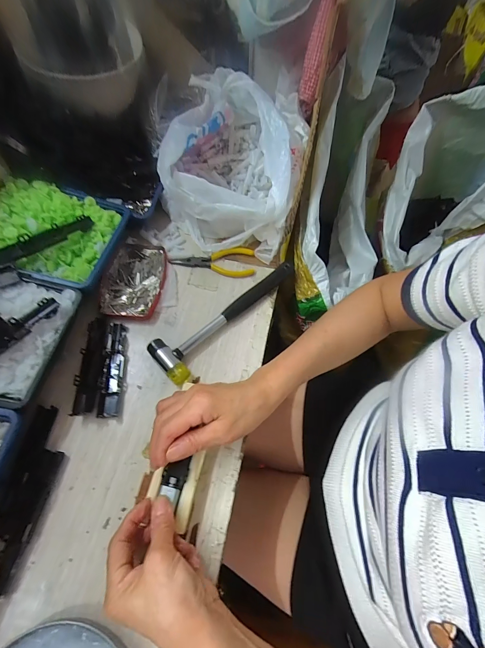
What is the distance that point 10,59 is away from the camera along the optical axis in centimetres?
35.8

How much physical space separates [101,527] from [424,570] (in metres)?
0.278

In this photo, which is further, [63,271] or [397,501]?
[63,271]

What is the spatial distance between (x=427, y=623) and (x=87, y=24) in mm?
678

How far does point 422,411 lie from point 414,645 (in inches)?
5.68

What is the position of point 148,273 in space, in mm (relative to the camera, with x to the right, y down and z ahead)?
(-135, -72, 425)

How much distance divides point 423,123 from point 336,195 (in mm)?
267

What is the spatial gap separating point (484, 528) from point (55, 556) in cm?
35.0

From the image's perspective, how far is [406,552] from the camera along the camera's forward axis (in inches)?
7.99

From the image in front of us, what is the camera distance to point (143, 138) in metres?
0.477

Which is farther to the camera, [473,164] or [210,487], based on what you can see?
[473,164]

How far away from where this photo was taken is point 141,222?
46.0cm

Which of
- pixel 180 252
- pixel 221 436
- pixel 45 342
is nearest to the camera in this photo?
pixel 221 436

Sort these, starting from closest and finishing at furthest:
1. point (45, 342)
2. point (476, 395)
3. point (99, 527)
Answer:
1. point (476, 395)
2. point (99, 527)
3. point (45, 342)

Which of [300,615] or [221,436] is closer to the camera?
[221,436]

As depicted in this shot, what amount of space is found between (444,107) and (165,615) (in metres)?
0.798

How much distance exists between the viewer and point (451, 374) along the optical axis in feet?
0.742

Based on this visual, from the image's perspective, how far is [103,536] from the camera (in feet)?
0.939

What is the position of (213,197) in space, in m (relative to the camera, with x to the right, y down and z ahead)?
(-0.041, -0.181, 0.422)

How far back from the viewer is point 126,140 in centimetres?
46.2

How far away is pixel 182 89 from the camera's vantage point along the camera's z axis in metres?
0.493

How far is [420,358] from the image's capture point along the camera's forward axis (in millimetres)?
255

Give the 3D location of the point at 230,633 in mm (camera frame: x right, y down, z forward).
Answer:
(-9, 220, 209)
